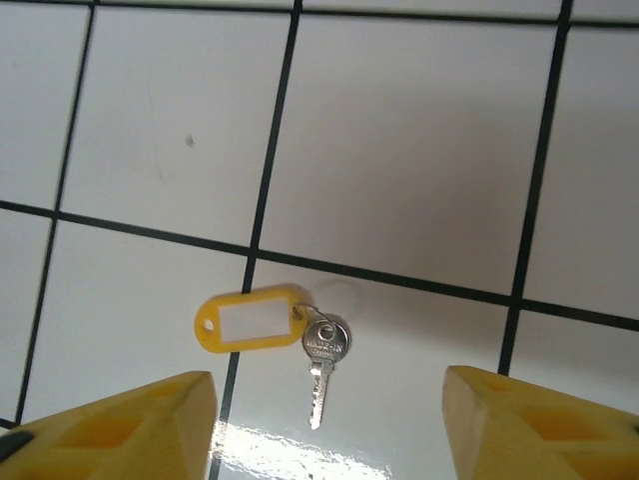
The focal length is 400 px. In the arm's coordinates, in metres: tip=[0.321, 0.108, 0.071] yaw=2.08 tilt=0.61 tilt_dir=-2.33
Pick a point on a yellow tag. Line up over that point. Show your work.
Yellow tag: pixel (252, 321)
Where the gripper would land: (358, 351)
Error right in the image ≈ -0.042 m
Error up in the image ≈ 0.012 m
Image right, in the arm's axes = (cos(yaw), sin(yaw)) = (cos(2.08), sin(2.08)) = (-0.487, 0.873)
Image up, in the arm's axes = (-sin(yaw), cos(yaw)) = (-0.873, -0.487)
Move = error right × image right + error up × image up = -0.042 × (-0.487, 0.873) + 0.012 × (-0.873, -0.487) = (0.010, -0.043) m
Target = tip + move = (0.321, 0.108) + (0.010, -0.043) = (0.331, 0.065) m
Length of the move = √(0.010² + (-0.043)²) = 0.044 m
Lined up before the move (within 0.02 m)? 0.044 ≥ 0.02, so no
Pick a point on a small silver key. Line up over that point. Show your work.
Small silver key: pixel (320, 366)
Where the gripper would land: (358, 351)
Error right in the image ≈ -0.015 m
Error up in the image ≈ -0.006 m
Image right, in the arm's axes = (cos(yaw), sin(yaw)) = (cos(2.08), sin(2.08)) = (-0.487, 0.873)
Image up, in the arm's axes = (-sin(yaw), cos(yaw)) = (-0.873, -0.487)
Move = error right × image right + error up × image up = -0.015 × (-0.487, 0.873) + (-0.006) × (-0.873, -0.487) = (0.013, -0.010) m
Target = tip + move = (0.321, 0.108) + (0.013, -0.010) = (0.334, 0.098) m
Length of the move = √(0.013² + (-0.010)²) = 0.016 m
Lined up before the move (within 0.02 m)? 0.016 < 0.02, so yes
